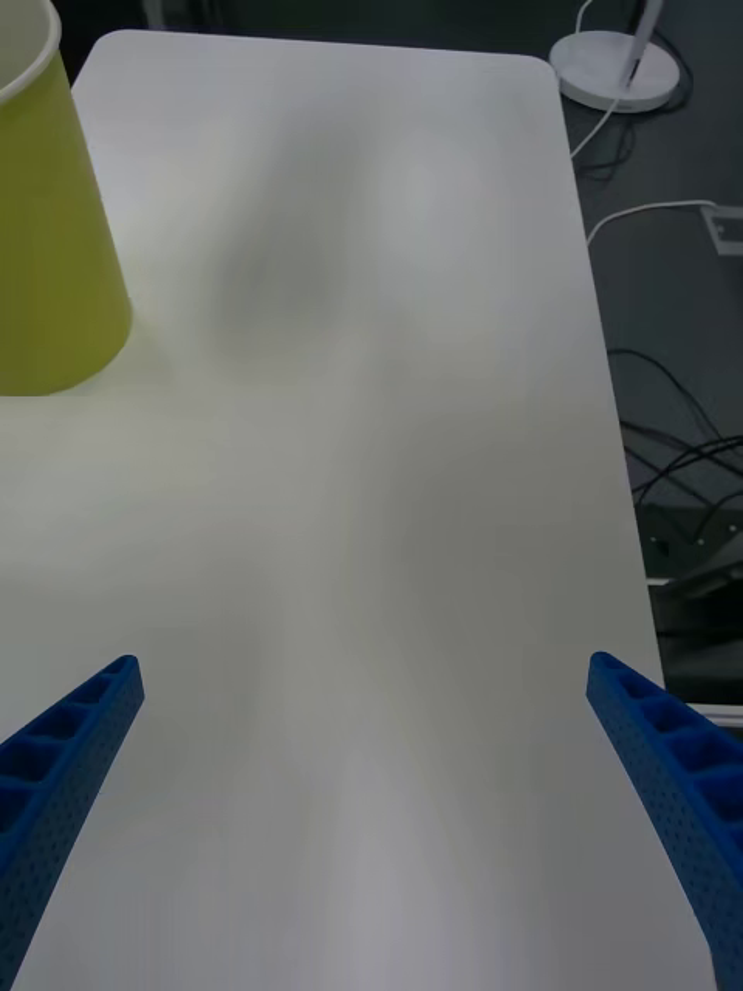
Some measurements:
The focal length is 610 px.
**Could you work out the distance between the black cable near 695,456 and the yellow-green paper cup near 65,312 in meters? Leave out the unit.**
1.45

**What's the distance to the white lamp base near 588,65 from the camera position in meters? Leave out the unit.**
2.19

